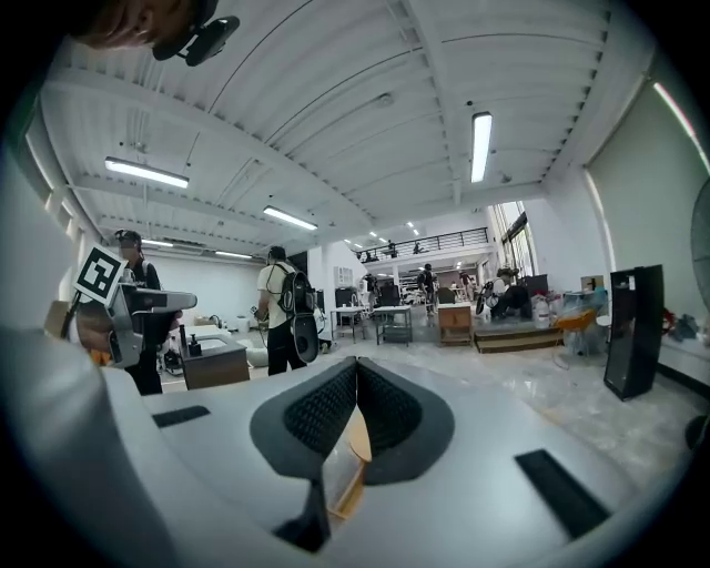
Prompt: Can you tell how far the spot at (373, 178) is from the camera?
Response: 246.5 cm

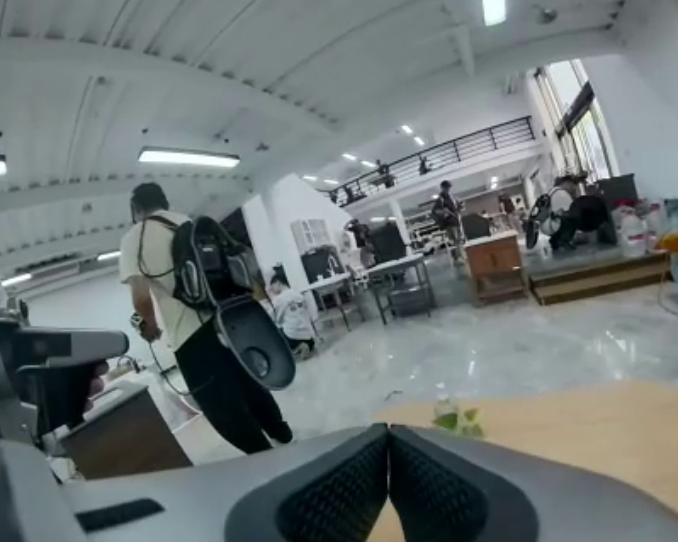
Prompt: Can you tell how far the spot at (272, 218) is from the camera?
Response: 445.4 cm

